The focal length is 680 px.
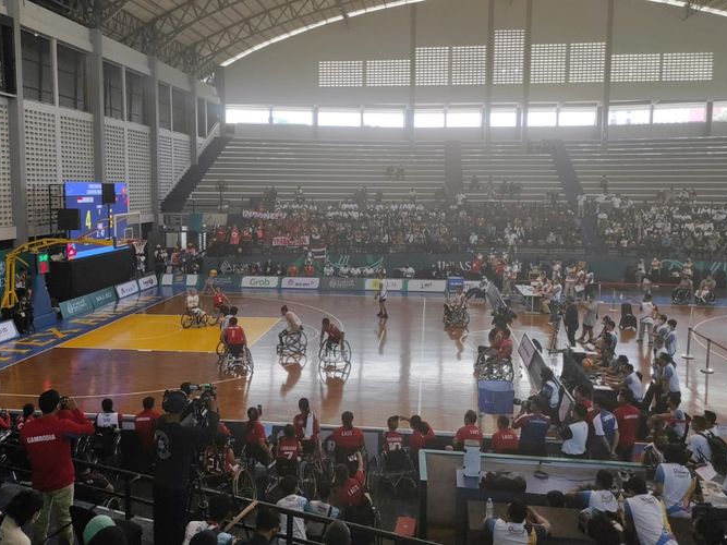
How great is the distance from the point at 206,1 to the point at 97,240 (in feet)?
56.1

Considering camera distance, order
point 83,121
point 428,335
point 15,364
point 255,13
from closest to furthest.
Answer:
point 15,364 → point 428,335 → point 83,121 → point 255,13

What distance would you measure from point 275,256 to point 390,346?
15053 mm

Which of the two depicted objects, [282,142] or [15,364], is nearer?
[15,364]

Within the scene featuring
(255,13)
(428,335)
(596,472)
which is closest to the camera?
(596,472)

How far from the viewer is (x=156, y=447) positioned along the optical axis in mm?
5871

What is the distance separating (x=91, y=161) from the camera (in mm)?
31474

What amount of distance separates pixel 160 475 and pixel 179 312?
21322 millimetres

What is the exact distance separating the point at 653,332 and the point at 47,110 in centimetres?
2391

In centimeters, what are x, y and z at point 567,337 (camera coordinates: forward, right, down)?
(2154, 639, 203)

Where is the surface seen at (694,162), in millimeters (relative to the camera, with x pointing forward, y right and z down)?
(46382, 22264, -7366)

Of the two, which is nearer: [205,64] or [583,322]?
[583,322]

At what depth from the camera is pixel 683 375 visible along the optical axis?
17.7 m

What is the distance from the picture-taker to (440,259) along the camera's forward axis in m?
34.4

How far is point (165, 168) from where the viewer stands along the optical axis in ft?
134

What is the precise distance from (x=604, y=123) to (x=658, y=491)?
44.1m

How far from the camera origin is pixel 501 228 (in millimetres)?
38047

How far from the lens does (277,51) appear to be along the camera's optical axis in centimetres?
5092

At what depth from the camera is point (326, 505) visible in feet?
24.7

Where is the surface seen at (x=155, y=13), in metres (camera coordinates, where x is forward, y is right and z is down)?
(35.46, -10.92, -13.57)

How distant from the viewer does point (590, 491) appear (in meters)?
7.98

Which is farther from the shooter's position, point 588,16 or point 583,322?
point 588,16

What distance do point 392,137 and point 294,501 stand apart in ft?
153
